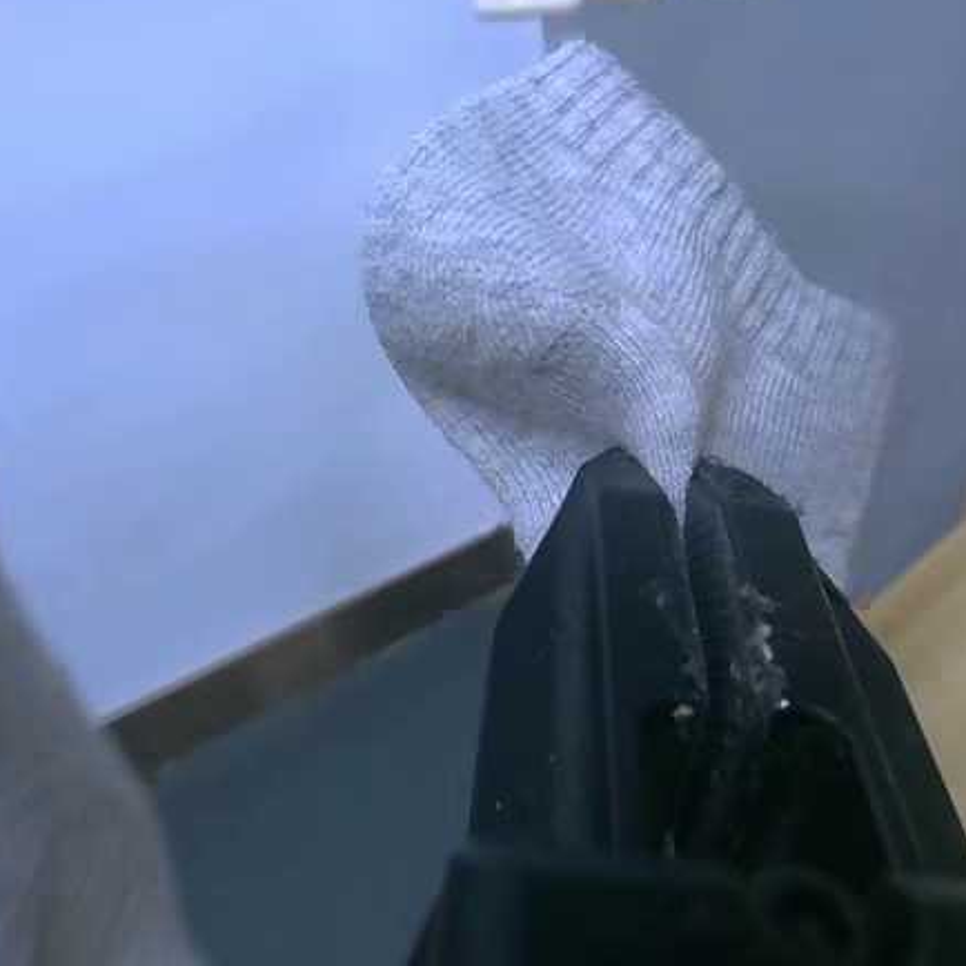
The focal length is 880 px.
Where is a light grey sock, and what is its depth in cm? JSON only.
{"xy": [577, 288], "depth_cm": 10.3}
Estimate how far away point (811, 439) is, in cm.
12.2
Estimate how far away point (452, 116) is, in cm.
11.5
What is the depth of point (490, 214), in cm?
10.9
